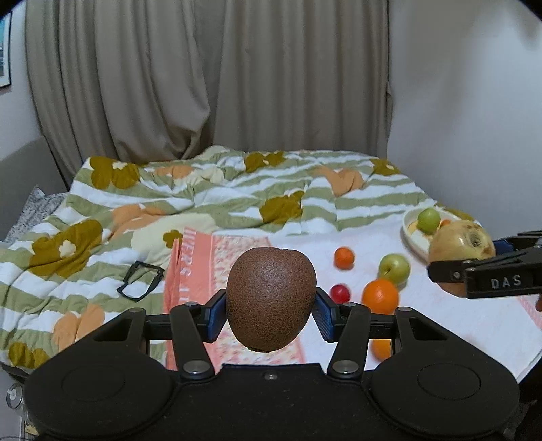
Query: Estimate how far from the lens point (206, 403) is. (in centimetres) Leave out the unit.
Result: 4.8
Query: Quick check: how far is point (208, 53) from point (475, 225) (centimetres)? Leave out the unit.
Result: 142.4
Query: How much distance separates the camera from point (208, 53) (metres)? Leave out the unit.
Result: 1.071
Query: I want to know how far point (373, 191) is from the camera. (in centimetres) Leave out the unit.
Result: 102.3
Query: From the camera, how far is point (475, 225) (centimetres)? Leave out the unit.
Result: 17.7
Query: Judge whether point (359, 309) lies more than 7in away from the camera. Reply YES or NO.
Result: NO.
